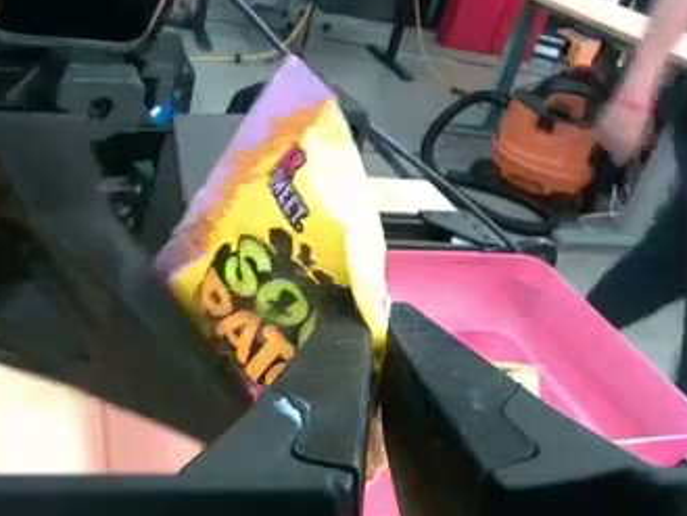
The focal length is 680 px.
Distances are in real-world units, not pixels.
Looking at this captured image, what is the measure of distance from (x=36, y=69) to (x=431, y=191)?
1.994ft

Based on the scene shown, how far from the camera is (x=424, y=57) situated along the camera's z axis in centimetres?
458.4

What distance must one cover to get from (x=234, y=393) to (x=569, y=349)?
16.71 inches

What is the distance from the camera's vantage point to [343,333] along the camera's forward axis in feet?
0.307

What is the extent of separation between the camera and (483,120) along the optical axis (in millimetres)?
3572

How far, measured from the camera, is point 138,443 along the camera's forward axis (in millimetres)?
367

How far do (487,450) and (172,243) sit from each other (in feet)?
0.263

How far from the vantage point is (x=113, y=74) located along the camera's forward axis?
0.554ft

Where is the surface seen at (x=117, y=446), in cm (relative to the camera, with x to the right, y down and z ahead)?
(-12.1, 10.0, 36.3)

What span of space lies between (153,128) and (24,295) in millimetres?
56

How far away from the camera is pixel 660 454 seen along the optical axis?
0.386 meters

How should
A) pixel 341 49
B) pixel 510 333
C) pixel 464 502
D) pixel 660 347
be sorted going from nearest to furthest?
pixel 464 502, pixel 510 333, pixel 660 347, pixel 341 49

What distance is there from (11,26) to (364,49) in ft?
14.745

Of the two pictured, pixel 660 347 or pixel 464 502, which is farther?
pixel 660 347

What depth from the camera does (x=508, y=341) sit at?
1.783ft

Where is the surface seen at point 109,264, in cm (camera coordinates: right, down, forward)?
(-4.5, 0.1, 12.8)

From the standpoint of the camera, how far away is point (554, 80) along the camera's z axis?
3.042 m

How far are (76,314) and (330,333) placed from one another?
0.068 m

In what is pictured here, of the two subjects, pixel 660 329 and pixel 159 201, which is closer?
pixel 159 201

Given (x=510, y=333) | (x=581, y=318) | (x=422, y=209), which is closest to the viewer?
(x=581, y=318)

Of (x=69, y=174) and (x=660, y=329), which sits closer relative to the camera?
(x=69, y=174)

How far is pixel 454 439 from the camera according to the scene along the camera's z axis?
7.1 cm

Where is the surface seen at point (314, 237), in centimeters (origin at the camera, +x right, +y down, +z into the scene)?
(-0.5, -0.3, 10.8)
